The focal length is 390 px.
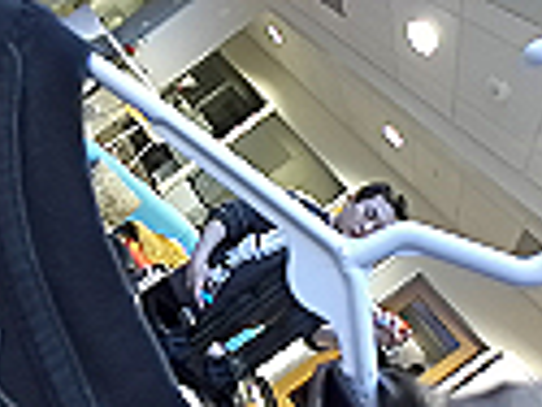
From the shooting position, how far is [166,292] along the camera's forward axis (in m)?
1.32

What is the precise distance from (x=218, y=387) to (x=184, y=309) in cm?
29.1

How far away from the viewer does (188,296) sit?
128.6 cm

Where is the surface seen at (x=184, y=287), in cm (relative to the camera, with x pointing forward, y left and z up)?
(130.1, 29.0, -28.4)

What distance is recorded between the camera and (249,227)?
1253 mm

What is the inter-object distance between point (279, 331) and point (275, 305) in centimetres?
12.1

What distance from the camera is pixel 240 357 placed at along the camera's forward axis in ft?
4.35

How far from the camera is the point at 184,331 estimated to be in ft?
3.94

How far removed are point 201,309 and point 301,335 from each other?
1.126 ft

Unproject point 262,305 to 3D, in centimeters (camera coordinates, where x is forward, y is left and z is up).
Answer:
(120.6, 2.6, -31.8)

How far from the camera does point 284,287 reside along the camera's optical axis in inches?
47.12

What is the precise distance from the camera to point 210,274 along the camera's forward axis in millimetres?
1190

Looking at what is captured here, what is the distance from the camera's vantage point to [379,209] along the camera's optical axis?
1.31m

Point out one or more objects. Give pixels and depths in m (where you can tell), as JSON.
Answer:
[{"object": "person", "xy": [244, 253], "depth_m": 1.137}, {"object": "hanger", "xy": [336, 253]}]
